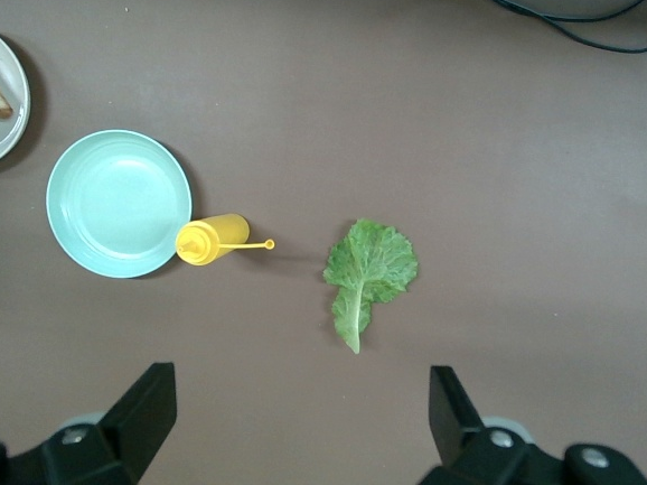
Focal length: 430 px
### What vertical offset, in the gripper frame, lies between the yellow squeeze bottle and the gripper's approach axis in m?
0.005 m up.

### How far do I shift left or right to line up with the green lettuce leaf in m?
0.065 m right.

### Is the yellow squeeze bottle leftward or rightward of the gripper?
Left.

